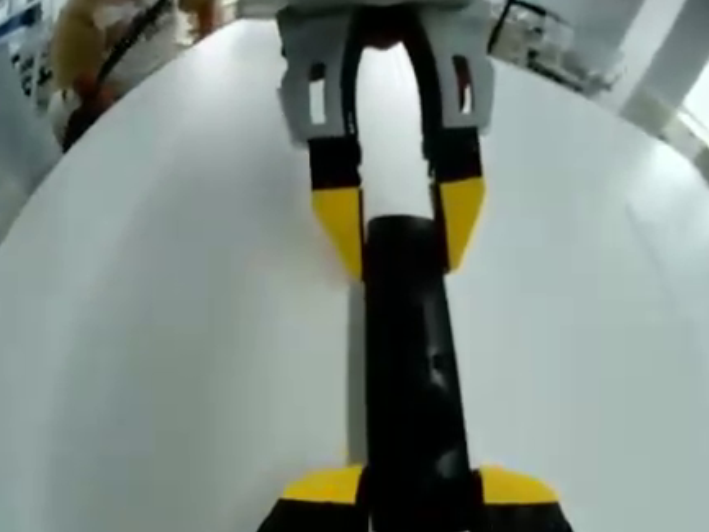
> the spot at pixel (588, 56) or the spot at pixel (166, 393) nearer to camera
the spot at pixel (166, 393)
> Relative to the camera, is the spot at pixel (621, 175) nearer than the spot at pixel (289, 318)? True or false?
false
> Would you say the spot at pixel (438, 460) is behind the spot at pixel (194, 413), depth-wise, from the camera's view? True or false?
false
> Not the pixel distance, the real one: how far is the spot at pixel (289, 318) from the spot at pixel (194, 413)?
6.3 centimetres
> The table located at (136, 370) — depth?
13.4 centimetres
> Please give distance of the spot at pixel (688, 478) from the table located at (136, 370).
33.0 centimetres
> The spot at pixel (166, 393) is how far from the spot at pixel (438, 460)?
11.7 centimetres
